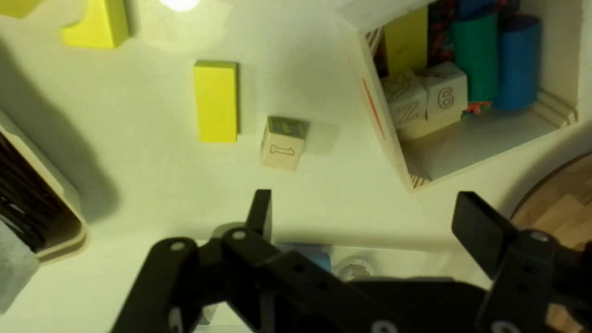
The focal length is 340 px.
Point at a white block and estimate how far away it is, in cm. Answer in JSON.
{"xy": [405, 94], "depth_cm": 23.5}
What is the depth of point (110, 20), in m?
0.20
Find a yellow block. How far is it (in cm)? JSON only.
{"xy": [214, 74], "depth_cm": 24.1}
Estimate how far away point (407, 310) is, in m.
0.09
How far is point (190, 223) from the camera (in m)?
0.33
